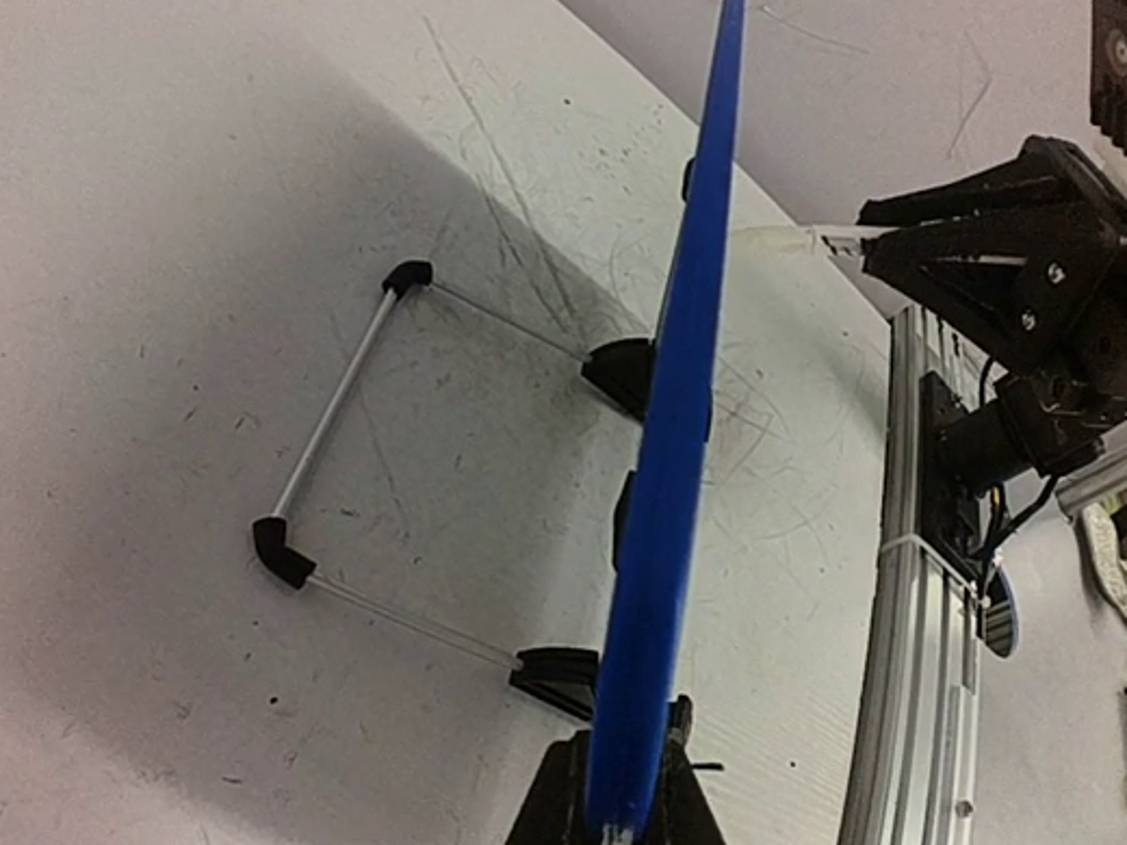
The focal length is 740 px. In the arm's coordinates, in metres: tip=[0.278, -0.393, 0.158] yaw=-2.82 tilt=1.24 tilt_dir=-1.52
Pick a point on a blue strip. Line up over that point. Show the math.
Blue strip: pixel (627, 733)
Going straight down, the gripper lands at: (316, 817)
Gap right in the image ≈ -0.023 m (measured parallel to the ground, though from here the point appears right of the landing spot)
Gap up in the image ≈ -0.005 m (measured parallel to the ground, though from here the point appears above the landing spot)
Image right, in the arm's axes = (cos(yaw), sin(yaw)) = (cos(-2.82), sin(-2.82)) = (-0.949, -0.316)
Image up, in the arm's axes = (-sin(yaw), cos(yaw)) = (0.316, -0.949)
Move = gap right × image right + gap up × image up = -0.023 × (-0.949, -0.316) + (-0.005) × (0.316, -0.949) = (0.020, 0.012) m
New position = tip + move = (0.278, -0.393) + (0.020, 0.012) = (0.298, -0.381) m
Distance to move = √(0.020² + 0.012²) = 0.023 m
Lined up to begin with (within 0.02 m)? 0.023 ≥ 0.02, so no
